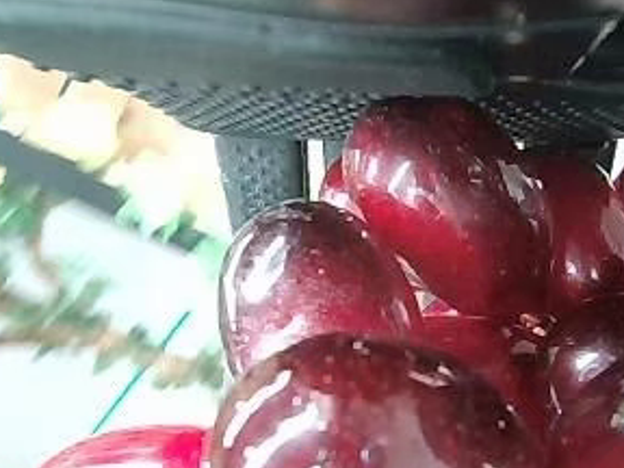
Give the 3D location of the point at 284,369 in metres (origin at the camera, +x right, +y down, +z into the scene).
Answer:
(-0.002, 0.012, 0.058)

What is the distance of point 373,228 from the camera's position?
0.082 m

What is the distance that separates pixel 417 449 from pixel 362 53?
0.034 m

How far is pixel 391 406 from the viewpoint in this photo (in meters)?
0.055

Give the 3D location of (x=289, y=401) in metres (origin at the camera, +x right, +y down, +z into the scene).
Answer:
(-0.002, 0.014, 0.056)

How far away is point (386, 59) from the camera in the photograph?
0.060 meters

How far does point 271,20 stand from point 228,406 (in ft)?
0.107

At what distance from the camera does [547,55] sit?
0.062 m

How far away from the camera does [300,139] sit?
4.10 inches

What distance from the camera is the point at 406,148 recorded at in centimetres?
7.7

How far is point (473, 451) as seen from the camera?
0.179 ft

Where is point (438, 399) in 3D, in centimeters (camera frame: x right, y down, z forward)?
(1.1, 1.5, 5.6)

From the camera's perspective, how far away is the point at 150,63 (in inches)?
2.43

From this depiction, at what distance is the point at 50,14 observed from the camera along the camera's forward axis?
58mm
